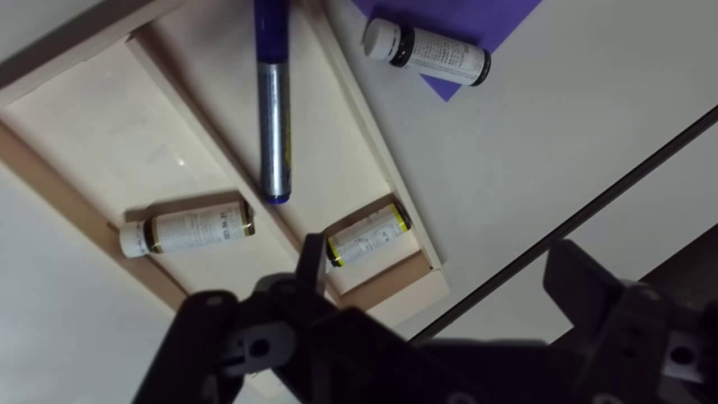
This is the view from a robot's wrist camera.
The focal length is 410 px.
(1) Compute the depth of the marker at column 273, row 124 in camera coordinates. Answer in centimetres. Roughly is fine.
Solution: 24 centimetres
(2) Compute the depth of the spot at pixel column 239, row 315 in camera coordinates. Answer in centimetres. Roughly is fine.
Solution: 11 centimetres
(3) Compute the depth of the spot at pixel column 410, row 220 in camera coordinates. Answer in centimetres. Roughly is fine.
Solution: 31 centimetres
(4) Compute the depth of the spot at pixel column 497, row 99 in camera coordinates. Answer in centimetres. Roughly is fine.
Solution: 30 centimetres
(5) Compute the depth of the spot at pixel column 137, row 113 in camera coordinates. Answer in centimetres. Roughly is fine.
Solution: 23 centimetres
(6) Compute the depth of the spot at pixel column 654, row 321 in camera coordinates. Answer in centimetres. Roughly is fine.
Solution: 10 centimetres
